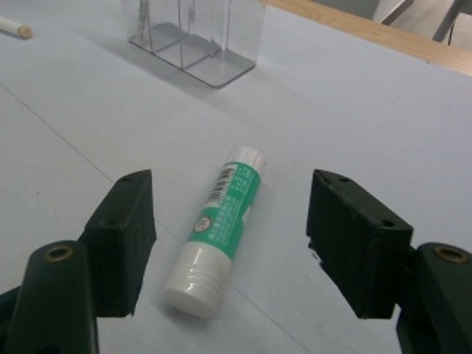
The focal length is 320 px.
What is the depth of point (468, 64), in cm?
34.3
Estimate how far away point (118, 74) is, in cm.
28.8
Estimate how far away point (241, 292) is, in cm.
16.2
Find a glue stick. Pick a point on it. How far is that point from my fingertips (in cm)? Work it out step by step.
Where the fingertips would meet: at (228, 195), depth ≈ 11.2 cm
Glue stick: at (198, 280), depth ≈ 14.1 cm
Forward = object depth - fingertip depth = 14.1 - 11.2 = 2.9 cm
Right of the fingertips ≈ -1.1 cm
Down from the fingertips ≈ 3.9 cm
Total distance = sqrt(forward^2 + right^2 + down^2) = sqrt(2.9^2 + (-1.1)^2 + 3.9^2) = 5.0 cm
